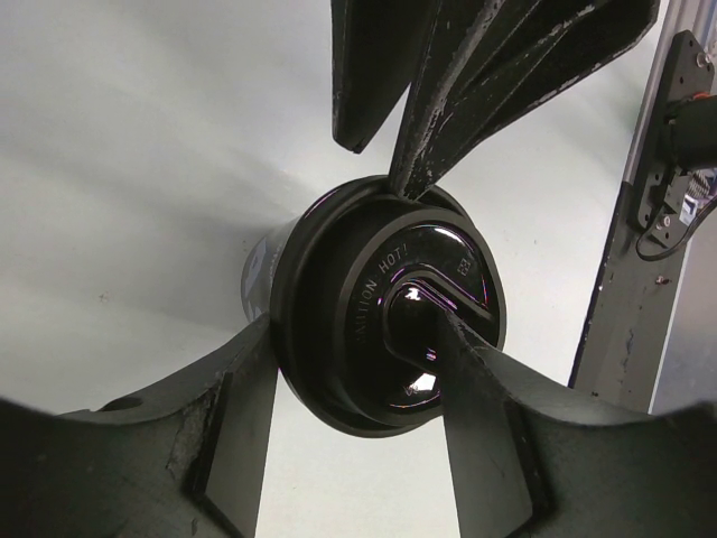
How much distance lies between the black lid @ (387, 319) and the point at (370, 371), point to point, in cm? 1.7 cm
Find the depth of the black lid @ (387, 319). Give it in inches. 5.3 in
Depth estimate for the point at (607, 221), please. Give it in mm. 373 mm
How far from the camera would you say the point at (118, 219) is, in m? 0.190 m
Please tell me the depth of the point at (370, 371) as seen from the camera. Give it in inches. 5.3 in
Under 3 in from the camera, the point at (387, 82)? no
